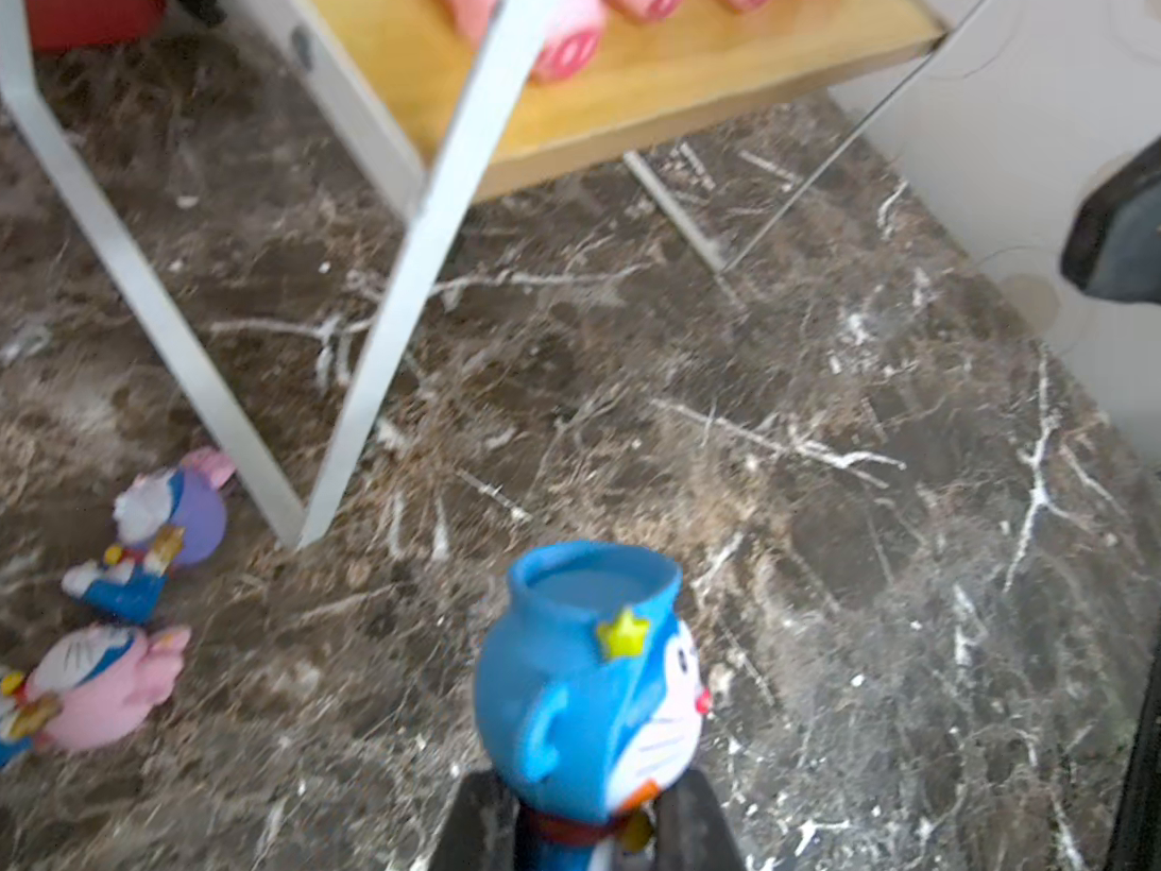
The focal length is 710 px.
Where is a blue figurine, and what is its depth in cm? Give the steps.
Location: (593, 699)
Edge pixels: (501, 776), (700, 733)
Apparent size = sqrt((700 - 501)^2 + (776 - 733)^2) = 204 px
Real size: about 2.4 cm
Depth = focal length * real size / apparent size = 710 * 2.4 / 204 = 8.4 cm
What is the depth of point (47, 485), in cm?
21.9
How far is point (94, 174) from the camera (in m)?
0.276
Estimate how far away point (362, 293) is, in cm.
30.5
